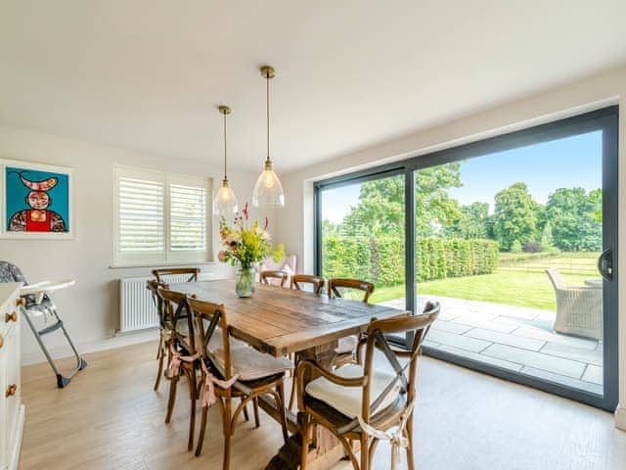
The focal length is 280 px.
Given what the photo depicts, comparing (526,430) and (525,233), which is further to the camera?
(525,233)

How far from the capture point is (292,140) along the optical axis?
3375 mm

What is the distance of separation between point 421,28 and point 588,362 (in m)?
2.79

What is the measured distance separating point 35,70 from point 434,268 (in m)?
3.82

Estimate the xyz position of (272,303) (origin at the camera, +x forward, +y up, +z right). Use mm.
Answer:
(2109, -503, -300)

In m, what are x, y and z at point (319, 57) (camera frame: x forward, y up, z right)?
(1.85, 1.15, 0.04)

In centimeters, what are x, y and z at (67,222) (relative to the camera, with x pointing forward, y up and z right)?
(322, 14, -278)

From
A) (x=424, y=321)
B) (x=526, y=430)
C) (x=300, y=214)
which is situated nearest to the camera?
(x=424, y=321)

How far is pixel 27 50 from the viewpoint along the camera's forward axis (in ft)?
5.76

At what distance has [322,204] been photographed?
4.73 m

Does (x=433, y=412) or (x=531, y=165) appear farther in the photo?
(x=531, y=165)

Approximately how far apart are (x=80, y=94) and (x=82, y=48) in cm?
71

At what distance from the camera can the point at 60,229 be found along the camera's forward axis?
3.18 meters

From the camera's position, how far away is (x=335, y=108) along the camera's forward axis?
255cm

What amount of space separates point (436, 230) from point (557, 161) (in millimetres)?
1191

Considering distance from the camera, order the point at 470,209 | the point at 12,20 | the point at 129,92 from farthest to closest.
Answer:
the point at 470,209 > the point at 129,92 > the point at 12,20

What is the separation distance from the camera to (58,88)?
2.19 meters

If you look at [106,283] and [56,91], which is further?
[106,283]

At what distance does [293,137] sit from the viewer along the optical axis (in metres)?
3.28

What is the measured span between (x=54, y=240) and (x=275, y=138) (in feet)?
8.87

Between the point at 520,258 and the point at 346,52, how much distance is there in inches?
91.9

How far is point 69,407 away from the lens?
2.19 m

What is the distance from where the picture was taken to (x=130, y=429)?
193cm
